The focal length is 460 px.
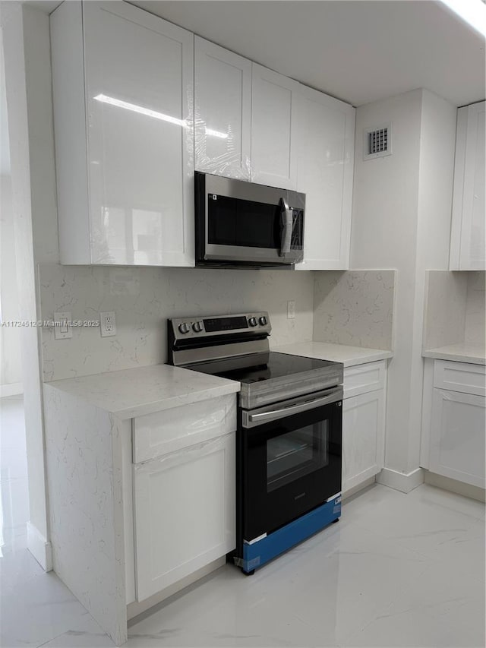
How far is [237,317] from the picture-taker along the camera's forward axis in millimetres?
2697

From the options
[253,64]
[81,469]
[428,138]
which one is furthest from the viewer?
[428,138]

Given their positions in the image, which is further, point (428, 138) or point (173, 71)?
point (428, 138)

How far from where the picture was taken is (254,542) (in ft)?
6.75

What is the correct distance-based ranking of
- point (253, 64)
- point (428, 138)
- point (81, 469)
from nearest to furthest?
1. point (81, 469)
2. point (253, 64)
3. point (428, 138)

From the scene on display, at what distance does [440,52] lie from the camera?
7.27 feet

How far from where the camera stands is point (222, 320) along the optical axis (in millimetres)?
2611

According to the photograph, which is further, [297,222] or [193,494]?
[297,222]

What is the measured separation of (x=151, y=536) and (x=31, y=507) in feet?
2.79

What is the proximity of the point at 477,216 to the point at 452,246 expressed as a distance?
0.75 ft

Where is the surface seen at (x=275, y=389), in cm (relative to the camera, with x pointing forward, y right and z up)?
(210, 15, -30)

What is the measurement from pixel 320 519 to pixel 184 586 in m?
0.78

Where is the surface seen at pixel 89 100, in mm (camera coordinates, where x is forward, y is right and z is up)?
(1745, -579, 845)

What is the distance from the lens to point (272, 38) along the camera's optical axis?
2092mm

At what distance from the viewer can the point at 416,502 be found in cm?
275

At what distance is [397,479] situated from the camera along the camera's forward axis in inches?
114

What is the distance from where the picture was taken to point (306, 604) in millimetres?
1903

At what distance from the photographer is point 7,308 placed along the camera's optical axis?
4.99m

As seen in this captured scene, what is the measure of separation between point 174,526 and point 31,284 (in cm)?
118

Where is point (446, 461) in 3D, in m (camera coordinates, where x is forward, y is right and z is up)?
(2.83, 1.25, -0.84)

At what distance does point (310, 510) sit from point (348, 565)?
0.30m

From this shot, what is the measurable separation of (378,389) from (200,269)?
1323 millimetres

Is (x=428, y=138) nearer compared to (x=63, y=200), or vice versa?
(x=63, y=200)
